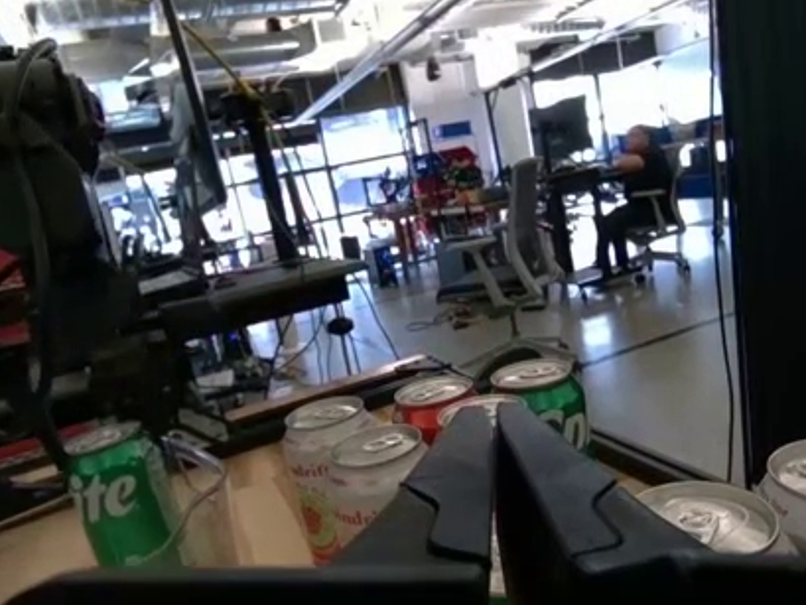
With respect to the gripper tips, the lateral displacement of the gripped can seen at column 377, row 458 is 3.1 cm left.
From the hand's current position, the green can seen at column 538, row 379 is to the right.
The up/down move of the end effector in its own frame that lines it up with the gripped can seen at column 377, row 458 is 13.8 cm down.
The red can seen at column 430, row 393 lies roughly 33.0 cm from the fingertips.
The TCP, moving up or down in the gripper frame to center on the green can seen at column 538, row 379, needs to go 12.9 cm down.
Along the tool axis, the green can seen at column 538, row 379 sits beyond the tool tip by 29.0 cm.
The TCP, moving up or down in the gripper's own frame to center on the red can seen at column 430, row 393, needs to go 14.3 cm down.
